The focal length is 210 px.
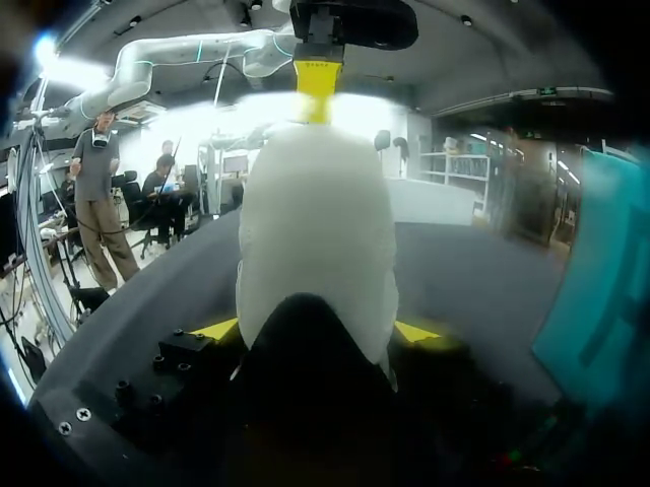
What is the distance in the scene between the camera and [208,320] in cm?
14.5

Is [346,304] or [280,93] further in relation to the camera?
[280,93]

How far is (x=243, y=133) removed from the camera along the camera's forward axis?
162.4cm

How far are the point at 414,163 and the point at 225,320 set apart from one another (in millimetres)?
5301

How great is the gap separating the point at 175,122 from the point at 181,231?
3393 mm

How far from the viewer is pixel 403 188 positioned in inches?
17.26

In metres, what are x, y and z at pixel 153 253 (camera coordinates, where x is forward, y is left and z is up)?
(2.002, 1.955, -0.082)

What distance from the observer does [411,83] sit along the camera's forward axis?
137.26 inches

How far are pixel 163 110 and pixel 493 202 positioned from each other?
6723 mm

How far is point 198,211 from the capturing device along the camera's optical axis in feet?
6.557

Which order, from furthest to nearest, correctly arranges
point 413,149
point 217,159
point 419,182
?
point 413,149 → point 217,159 → point 419,182

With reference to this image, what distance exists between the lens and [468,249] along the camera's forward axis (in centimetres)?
30.9

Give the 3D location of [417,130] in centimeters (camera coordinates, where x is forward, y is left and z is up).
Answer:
(415.2, -235.9, 275.2)

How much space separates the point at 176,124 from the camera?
3294 millimetres

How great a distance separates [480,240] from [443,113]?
16.092ft

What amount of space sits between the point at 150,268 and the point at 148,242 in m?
2.741

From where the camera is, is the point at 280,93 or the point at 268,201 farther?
the point at 280,93

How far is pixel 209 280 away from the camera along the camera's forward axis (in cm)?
20.4

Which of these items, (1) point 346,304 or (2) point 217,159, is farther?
(2) point 217,159

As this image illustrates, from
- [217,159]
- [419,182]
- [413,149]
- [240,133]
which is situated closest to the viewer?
[419,182]

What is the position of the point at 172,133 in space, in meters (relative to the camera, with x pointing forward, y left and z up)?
(3.308, 3.114, 2.406)

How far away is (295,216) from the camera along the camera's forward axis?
0.237 ft

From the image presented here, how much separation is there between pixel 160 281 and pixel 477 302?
33.8 centimetres
